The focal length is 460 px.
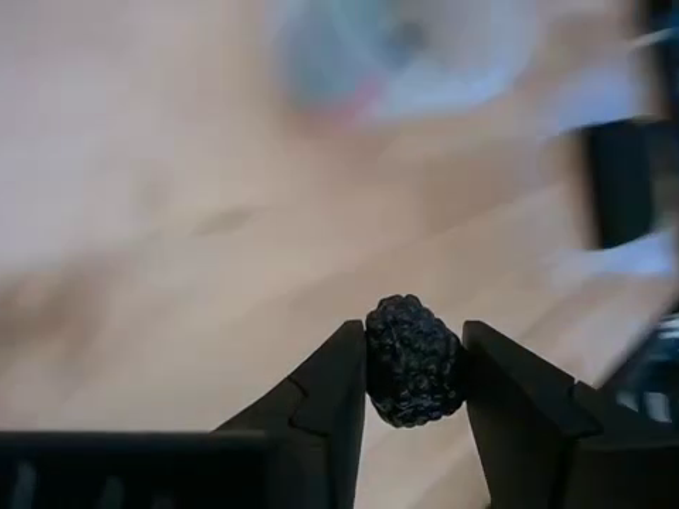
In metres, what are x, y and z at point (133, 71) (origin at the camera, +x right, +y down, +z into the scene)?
(-0.082, -0.073, 0.187)

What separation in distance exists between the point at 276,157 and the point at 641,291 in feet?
1.22

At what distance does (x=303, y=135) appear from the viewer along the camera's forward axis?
0.743 feet

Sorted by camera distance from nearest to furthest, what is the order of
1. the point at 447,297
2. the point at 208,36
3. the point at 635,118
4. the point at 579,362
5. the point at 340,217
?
the point at 208,36 → the point at 340,217 → the point at 447,297 → the point at 579,362 → the point at 635,118

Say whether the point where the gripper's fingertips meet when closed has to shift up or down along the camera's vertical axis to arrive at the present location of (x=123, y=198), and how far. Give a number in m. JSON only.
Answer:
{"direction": "up", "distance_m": 0.042}

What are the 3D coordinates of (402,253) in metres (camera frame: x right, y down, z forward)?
(0.036, 0.000, 0.258)

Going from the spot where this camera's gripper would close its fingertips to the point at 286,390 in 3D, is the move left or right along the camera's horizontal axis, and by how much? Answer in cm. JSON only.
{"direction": "left", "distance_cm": 2.3}

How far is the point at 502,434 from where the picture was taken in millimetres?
72

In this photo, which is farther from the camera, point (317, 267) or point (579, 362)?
point (579, 362)

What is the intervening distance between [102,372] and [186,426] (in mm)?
41

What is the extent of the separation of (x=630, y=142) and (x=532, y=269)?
17.8 cm

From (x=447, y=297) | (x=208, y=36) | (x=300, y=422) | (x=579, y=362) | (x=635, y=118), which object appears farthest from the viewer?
(x=635, y=118)

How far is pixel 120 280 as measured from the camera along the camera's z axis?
0.597 ft

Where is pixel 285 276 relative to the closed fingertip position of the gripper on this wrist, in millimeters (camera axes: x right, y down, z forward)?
(-41, -10, 110)

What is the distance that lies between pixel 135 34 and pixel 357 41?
0.11 m

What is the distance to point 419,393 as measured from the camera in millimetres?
92

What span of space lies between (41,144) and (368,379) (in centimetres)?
15.1

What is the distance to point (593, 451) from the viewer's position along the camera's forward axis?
48 mm

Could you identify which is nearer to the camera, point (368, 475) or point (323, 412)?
point (323, 412)

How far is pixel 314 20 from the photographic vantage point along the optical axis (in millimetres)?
232

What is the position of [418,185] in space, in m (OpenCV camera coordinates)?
(0.046, -0.040, 0.266)

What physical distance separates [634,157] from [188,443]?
1.531 ft

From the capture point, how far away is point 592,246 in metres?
0.37

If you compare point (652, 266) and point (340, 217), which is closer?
point (340, 217)

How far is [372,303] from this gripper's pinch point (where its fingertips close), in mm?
137

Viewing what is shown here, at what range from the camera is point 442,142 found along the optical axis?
27.7 cm

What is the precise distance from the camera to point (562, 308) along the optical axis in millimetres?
341
